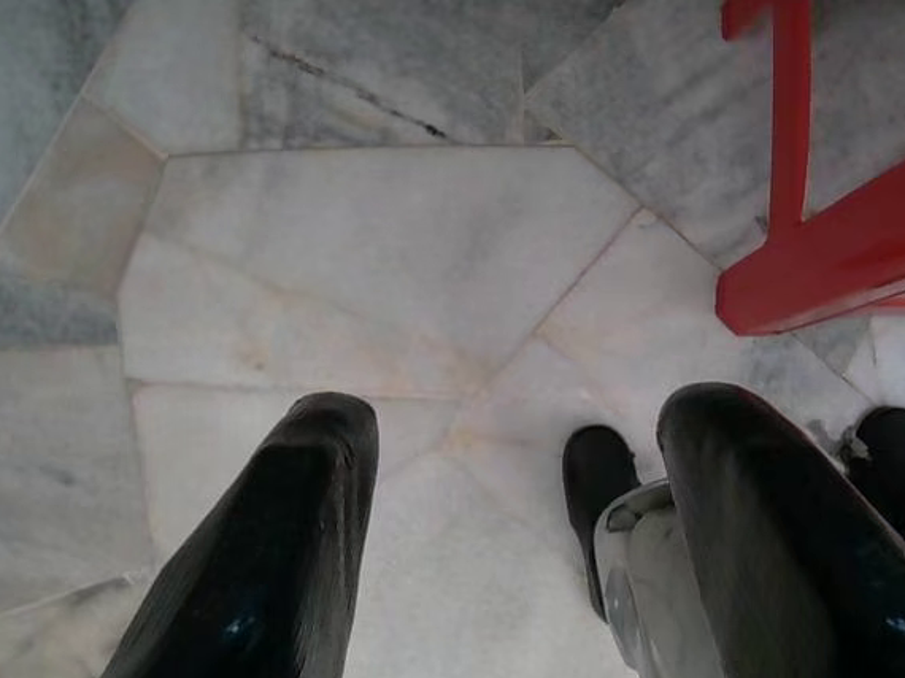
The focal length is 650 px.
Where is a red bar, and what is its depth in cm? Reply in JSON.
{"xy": [904, 234], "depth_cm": 38.0}
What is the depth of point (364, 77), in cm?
65.7
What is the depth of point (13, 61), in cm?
68.1
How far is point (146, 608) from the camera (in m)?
0.075
